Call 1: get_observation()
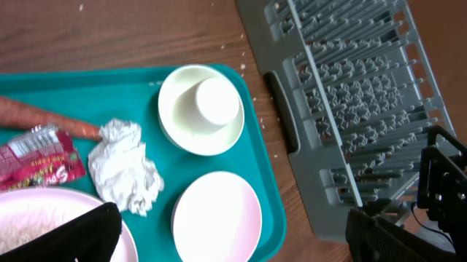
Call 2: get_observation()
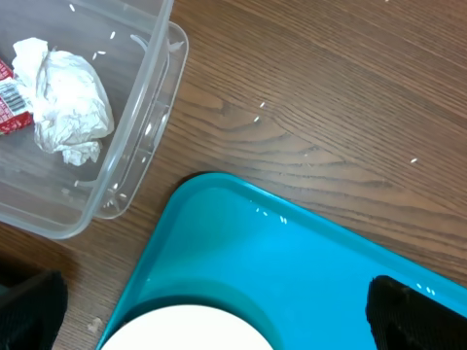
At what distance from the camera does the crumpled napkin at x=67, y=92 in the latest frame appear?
0.253 m
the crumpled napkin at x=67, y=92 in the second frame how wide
0.059 m
